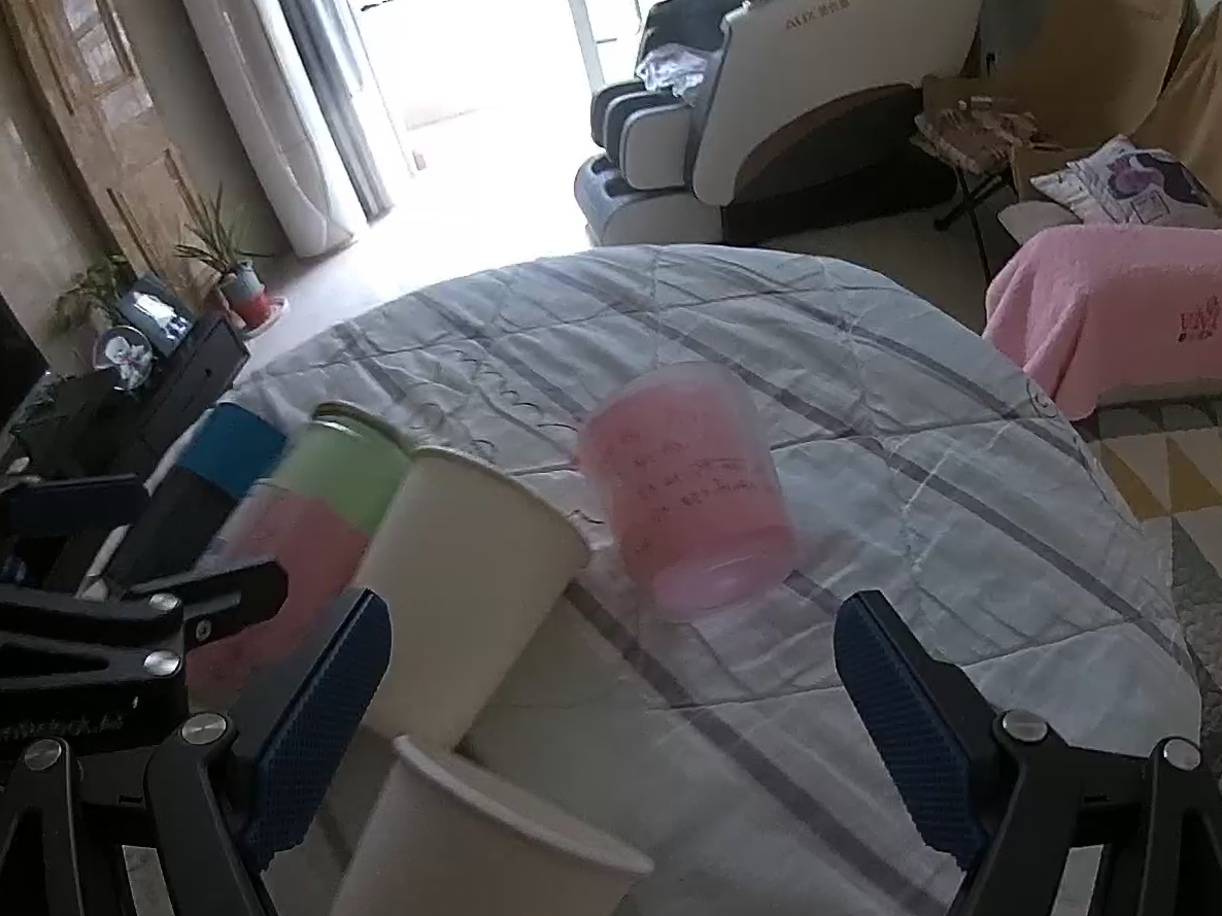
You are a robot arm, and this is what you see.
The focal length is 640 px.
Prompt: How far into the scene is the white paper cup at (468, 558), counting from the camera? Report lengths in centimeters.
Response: The white paper cup at (468, 558) lies at roughly 18.3 cm from the camera.

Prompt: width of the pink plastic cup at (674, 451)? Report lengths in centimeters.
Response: The real width of the pink plastic cup at (674, 451) is roughly 5.5 cm.

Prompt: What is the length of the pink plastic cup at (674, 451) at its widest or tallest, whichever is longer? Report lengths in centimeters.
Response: A ruler laid along the pink plastic cup at (674, 451) would read about 8.1 cm.

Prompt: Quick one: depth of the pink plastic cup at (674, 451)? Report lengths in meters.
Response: The depth of the pink plastic cup at (674, 451) is 0.196 m.

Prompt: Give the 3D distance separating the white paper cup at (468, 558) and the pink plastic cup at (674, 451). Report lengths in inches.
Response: The 3D distance between the white paper cup at (468, 558) and the pink plastic cup at (674, 451) comes to 2.8 in.

